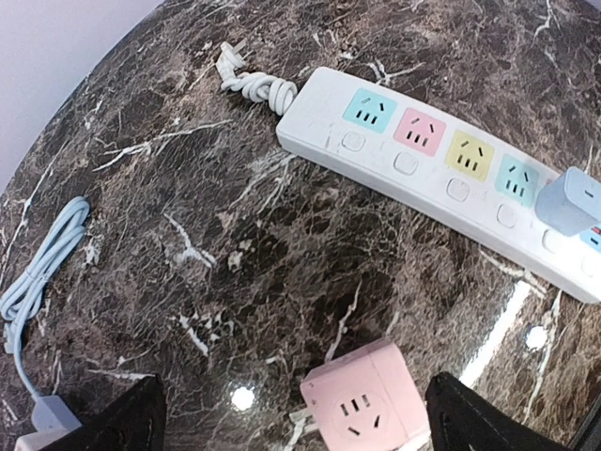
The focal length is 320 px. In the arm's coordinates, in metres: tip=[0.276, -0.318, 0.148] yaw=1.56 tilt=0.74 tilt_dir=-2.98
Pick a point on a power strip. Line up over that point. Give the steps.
Power strip: at (406, 149)
Where the gripper would land: (323, 364)
Offset right in the image ≈ 0.064 m
Offset up in the image ≈ 0.142 m
Image right, in the arm's axes = (cos(yaw), sin(yaw)) = (cos(1.56), sin(1.56)) = (0.011, 1.000)
Image up, in the arm's axes = (-sin(yaw), cos(yaw)) = (-1.000, 0.011)
Move = offset right × image right + offset up × image up = 0.064 × (0.011, 1.000) + 0.142 × (-1.000, 0.011) = (-0.141, 0.066) m
New position = tip + move = (0.276, -0.318) + (-0.141, 0.066) = (0.135, -0.252) m
Length of the move = √((-0.141)² + 0.066²) = 0.156 m
Lined up to begin with (within 0.02 m)? 0.156 ≥ 0.02, so no
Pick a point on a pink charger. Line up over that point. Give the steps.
Pink charger: at (363, 401)
Where the gripper would land: (323, 364)
Offset right in the image ≈ 0.022 m
Offset up in the image ≈ -0.020 m
Image right, in the arm's axes = (cos(yaw), sin(yaw)) = (cos(1.56), sin(1.56)) = (0.011, 1.000)
Image up, in the arm's axes = (-sin(yaw), cos(yaw)) = (-1.000, 0.011)
Move = offset right × image right + offset up × image up = 0.022 × (0.011, 1.000) + (-0.020) × (-1.000, 0.011) = (0.020, 0.022) m
New position = tip + move = (0.276, -0.318) + (0.020, 0.022) = (0.296, -0.296) m
Length of the move = √(0.020² + 0.022²) = 0.030 m
Lined up to begin with (within 0.02 m)? 0.030 ≥ 0.02, so no
